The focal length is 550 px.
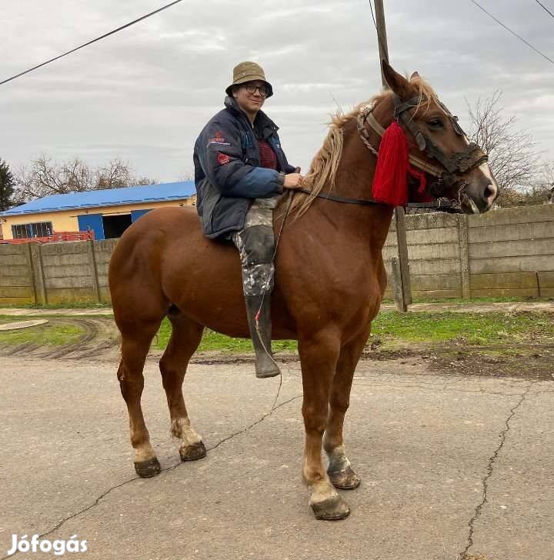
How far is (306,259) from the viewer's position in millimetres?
3309

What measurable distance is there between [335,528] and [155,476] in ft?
4.99

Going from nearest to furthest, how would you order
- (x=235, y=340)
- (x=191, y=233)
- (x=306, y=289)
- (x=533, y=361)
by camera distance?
(x=306, y=289)
(x=191, y=233)
(x=533, y=361)
(x=235, y=340)

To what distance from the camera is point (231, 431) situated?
472 centimetres

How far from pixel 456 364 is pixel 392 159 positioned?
12.6 ft

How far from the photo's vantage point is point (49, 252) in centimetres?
1522

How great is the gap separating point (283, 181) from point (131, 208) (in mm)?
27937

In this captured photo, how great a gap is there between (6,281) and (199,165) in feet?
46.7

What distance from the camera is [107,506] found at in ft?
11.6

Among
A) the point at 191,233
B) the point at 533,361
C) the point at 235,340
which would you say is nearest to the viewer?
the point at 191,233

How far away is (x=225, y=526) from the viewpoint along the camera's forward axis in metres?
3.19

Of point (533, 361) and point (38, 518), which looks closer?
point (38, 518)

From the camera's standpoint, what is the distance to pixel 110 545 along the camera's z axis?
120 inches

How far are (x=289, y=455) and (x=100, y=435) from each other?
1.81 m

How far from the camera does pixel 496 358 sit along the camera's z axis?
20.8 ft

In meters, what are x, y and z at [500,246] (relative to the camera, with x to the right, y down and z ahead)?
(4.53, -0.68, 11.04)

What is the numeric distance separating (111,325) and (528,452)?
866 centimetres

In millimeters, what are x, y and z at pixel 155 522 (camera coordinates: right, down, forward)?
(-732, 1466, 3293)

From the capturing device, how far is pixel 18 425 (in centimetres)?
519

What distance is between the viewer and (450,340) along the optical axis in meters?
7.48

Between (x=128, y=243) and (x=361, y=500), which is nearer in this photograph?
(x=361, y=500)

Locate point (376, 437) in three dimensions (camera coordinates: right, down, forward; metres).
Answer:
(0.80, 1.26, 4.37)

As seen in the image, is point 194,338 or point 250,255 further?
point 194,338
